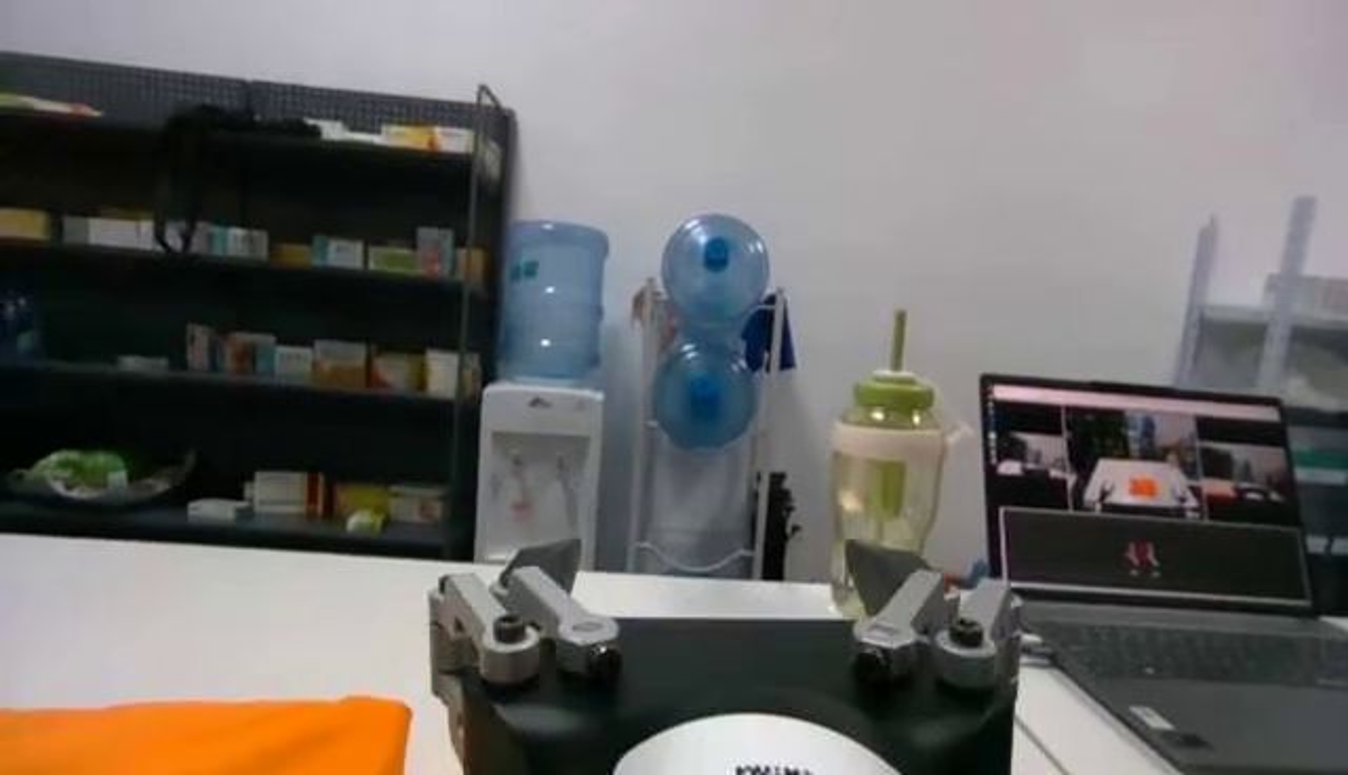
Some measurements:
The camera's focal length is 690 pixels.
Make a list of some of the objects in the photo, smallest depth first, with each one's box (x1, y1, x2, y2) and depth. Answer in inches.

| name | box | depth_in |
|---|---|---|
| laptop | [982, 375, 1348, 773] | 28.4 |
| blue water jug | [661, 215, 769, 339] | 64.8 |
| blue water jug | [653, 341, 756, 449] | 65.0 |
| white water dispenser | [474, 381, 602, 569] | 67.7 |
| blue water jug | [497, 221, 609, 383] | 68.7 |
| black shelf | [0, 501, 444, 560] | 69.0 |
| small box | [455, 249, 487, 284] | 69.5 |
| small box | [0, 208, 51, 240] | 70.1 |
| small box | [425, 350, 459, 398] | 72.0 |
| small box | [312, 236, 364, 270] | 74.3 |
| small box | [415, 227, 455, 276] | 74.3 |
| small box | [366, 246, 419, 274] | 74.6 |
| small box | [274, 242, 312, 265] | 75.1 |
| small box | [274, 345, 314, 381] | 75.9 |
| small box | [314, 339, 369, 388] | 76.0 |
| small box | [185, 324, 223, 373] | 76.6 |
| small box | [223, 333, 276, 375] | 76.7 |
| small box | [369, 354, 423, 392] | 76.7 |
| small box | [388, 484, 444, 524] | 77.0 |

